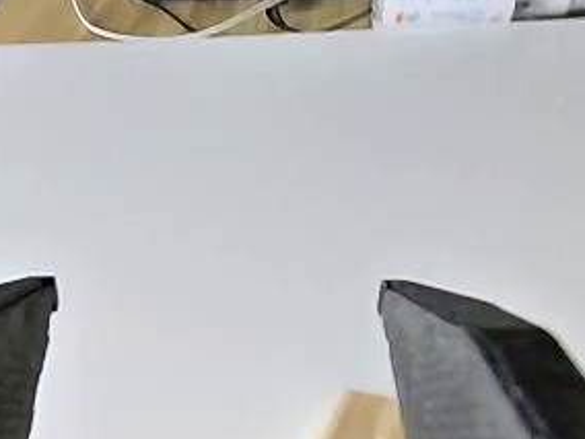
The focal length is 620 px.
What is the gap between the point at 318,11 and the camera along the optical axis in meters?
0.550

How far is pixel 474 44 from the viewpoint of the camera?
484mm

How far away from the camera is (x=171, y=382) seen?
0.892 feet

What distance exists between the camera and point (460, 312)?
8.3 centimetres

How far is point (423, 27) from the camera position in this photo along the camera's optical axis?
1.656ft

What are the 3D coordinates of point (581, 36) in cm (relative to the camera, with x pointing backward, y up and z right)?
(-47.9, 12.6, 20.0)

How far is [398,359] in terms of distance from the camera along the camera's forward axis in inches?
3.75

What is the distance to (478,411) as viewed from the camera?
0.069 meters

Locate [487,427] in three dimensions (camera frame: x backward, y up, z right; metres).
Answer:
(-0.067, -0.022, 0.020)

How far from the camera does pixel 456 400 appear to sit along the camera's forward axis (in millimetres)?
74

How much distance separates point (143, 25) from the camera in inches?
22.96
